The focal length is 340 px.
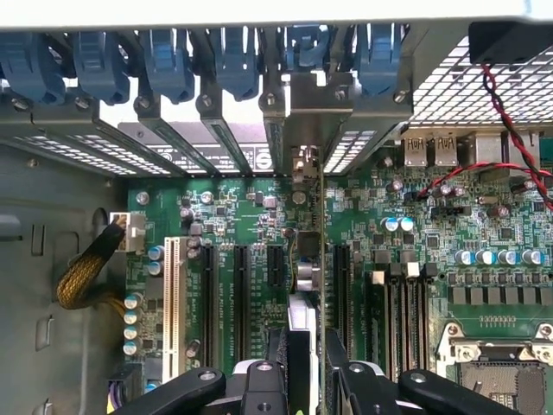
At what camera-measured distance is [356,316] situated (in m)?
0.210

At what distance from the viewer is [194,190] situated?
0.718ft

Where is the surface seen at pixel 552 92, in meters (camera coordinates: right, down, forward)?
(0.114, -0.049, 0.138)

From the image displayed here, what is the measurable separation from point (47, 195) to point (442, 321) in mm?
228

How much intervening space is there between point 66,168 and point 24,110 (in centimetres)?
6.6

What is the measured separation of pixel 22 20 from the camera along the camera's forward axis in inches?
2.66

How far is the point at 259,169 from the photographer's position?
0.685ft

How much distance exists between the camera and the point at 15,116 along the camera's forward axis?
0.360 feet

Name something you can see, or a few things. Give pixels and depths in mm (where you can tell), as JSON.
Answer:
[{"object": "gpu", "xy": [311, 284]}, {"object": "green motherboard", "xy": [259, 217], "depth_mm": 217}, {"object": "braided cable", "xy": [82, 272]}, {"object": "blue slot clips", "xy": [168, 66], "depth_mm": 94}]

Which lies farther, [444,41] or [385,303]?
[385,303]

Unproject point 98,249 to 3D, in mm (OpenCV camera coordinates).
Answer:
(-82, 18, 156)

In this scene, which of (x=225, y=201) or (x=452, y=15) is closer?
(x=452, y=15)

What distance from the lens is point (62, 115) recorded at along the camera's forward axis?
110 mm

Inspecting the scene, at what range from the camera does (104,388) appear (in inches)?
7.82

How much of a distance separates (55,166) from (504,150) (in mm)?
234

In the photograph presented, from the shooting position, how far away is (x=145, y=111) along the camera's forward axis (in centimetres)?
11.0
